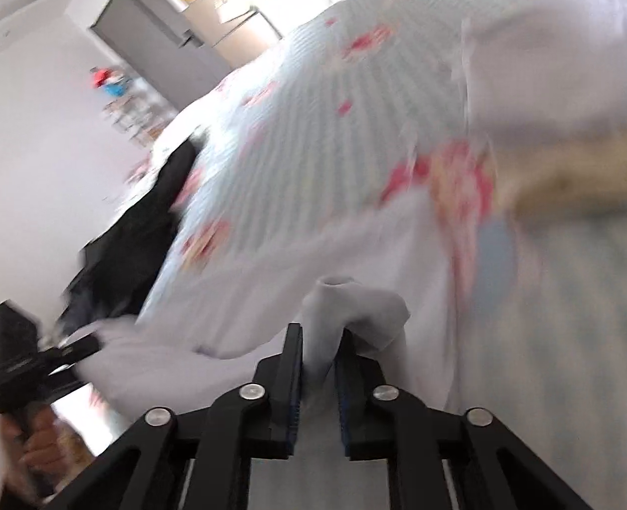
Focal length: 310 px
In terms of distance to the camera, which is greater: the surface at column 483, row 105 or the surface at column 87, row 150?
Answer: In this photo, of the surface at column 483, row 105 and the surface at column 87, row 150, the more distant one is the surface at column 87, row 150.
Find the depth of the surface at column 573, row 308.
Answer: From where the picture was taken, the surface at column 573, row 308 is about 0.124 meters away.
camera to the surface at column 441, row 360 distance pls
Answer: Relative to the camera, the surface at column 441, row 360 sits at a depth of 0.167 meters.
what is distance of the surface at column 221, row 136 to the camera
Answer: The surface at column 221, row 136 appears at a camera distance of 0.811 meters.
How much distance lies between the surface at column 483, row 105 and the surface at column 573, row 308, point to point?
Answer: The distance from the surface at column 483, row 105 to the surface at column 573, row 308 is 0.138 meters.
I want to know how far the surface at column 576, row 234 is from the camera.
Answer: The z-distance from the camera to the surface at column 576, row 234 is 0.147 meters.
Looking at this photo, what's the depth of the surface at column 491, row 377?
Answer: The range from the camera to the surface at column 491, row 377 is 0.139 meters.
